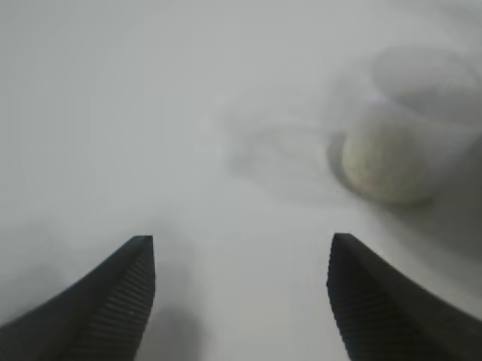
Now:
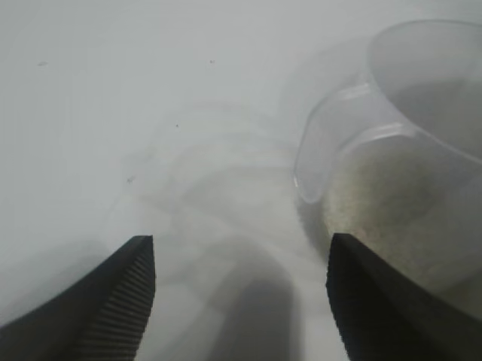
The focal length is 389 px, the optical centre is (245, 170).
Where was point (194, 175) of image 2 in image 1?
[262, 137]
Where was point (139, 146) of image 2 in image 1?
[229, 115]
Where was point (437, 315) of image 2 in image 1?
on the gripper
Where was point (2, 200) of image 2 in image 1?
[149, 136]
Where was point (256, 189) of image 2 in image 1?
[301, 150]
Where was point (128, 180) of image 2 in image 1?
[221, 134]
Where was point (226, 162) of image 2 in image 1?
[283, 132]
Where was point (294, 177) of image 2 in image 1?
[327, 146]
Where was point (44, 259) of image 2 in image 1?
[173, 170]
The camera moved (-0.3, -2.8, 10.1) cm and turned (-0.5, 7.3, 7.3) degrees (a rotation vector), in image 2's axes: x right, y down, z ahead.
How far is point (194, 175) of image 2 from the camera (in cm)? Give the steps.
Same point in image 1: (262, 137)
Lens distortion: small
Corrected for the turn = (262, 137) rotated by (0.5, -7.3, -7.3) degrees = (208, 135)
Disparity in y = 135 - 175 = -40 px
Pixels from centre = 135 - 170 = -35 px
Depth = (focal length * move down - pixels from centre * move ahead) / disparity = (389 * (-2.8) - (-35) * 10.1) / (-40) = (-1089.2 - (-353.5)) / (-40) = -735.7 / (-40) = 18.4 cm
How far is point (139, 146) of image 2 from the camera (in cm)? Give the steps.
Same point in image 1: (229, 115)
Lens distortion: small
Corrected for the turn = (229, 115) rotated by (0.5, -7.3, -7.3) degrees = (172, 116)
Disparity in x = 172 - 139 = 33 px
Pixels from centre = 172 - 245 = -73 px
Depth = (focal length * move right - pixels from centre * move ahead) / disparity = (389 * (-0.3) - (-73) * 10.1) / 33 = (-116.7 - (-737.3)) / 33 = 620.6 / 33 = 18.8 cm
